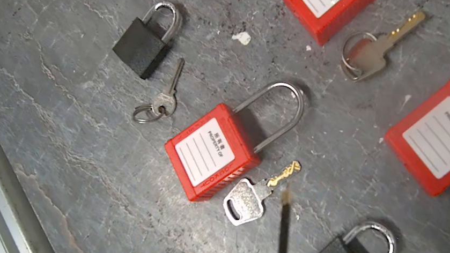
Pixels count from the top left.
To widen the gap between the key located at <244, 200> and the red padlock located at <448, 135> by moving only the red padlock located at <448, 135>, should it be shoved right or left in the image? Answer: right
If this photo were turned upside down, which would then appear higher in it: the black padlock located at <141, 48> or the red padlock located at <448, 135>? Answer: the red padlock
Which way do you tap the red padlock located at <448, 135>, right or left in this view, to close the gap between it and the black padlock located at <141, 48>? Answer: left
Suppose the black padlock located at <141, 48> stays put and the key located at <244, 200> is blown toward it. Would the key located at <244, 200> drift to the right in the photo? Answer: no
